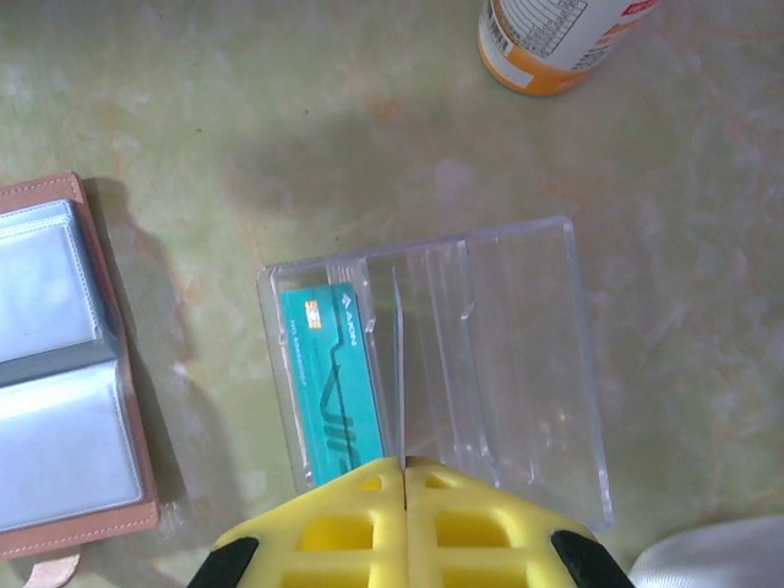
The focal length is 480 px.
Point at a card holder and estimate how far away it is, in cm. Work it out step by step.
Position in the image: (77, 484)
Edges: (79, 180), (79, 543)
Size in the image = 543 − 180 = 363 px
True size ≈ 15.7 cm
Distance from the camera = focal length × true size ÷ size in the image = 480 × 15.7 ÷ 363 = 20.8 cm
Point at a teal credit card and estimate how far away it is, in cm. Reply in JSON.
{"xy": [331, 374], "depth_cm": 18.1}
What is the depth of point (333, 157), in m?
0.209
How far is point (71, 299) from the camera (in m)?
0.199
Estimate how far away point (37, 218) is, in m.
0.200
